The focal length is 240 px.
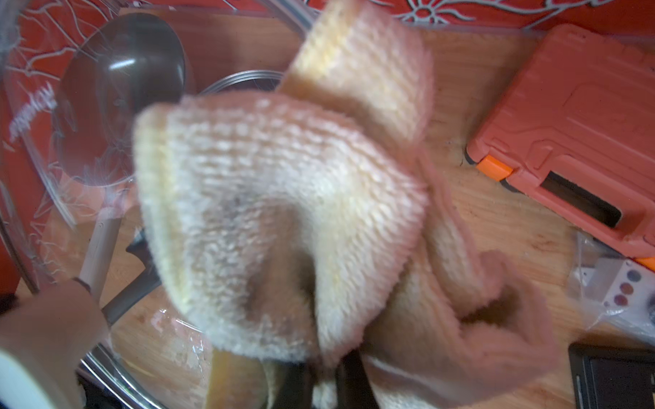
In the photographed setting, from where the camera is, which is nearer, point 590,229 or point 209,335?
point 209,335

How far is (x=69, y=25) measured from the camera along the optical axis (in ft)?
1.791

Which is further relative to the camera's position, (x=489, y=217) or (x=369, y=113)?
(x=489, y=217)

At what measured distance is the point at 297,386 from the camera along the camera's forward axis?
0.064m

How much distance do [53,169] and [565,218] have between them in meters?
0.984

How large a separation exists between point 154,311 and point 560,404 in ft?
2.034

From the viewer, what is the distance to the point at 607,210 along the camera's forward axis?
290mm

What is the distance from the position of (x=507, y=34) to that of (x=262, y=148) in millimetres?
491

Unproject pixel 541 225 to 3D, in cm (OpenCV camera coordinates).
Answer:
(28.7, 2.6, 33.0)

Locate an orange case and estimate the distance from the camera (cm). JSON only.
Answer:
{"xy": [586, 136], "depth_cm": 28.1}

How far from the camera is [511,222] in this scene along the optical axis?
1.109ft

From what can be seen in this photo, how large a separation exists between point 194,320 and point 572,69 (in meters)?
0.441

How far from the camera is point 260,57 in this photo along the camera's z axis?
18.77 inches

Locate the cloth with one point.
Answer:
(285,211)

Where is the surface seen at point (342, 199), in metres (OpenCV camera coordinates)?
(0.004, -0.001, 0.060)

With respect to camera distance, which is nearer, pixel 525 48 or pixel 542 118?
pixel 542 118

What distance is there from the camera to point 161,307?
0.448m

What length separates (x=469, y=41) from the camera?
381 millimetres

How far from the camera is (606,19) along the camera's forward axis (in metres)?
0.334
